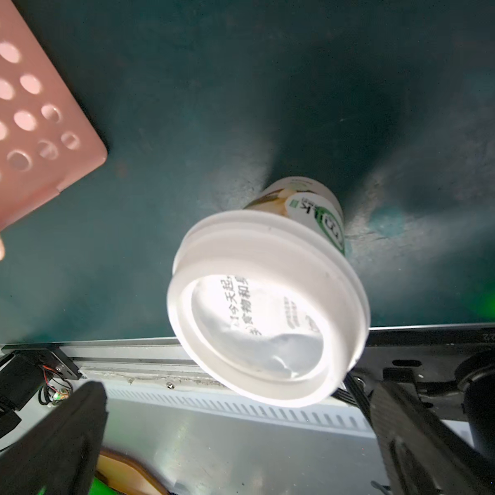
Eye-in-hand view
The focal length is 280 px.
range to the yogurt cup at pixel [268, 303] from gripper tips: 3.6 cm
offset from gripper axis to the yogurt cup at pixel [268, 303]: right: 1.0 cm; up: 3.4 cm
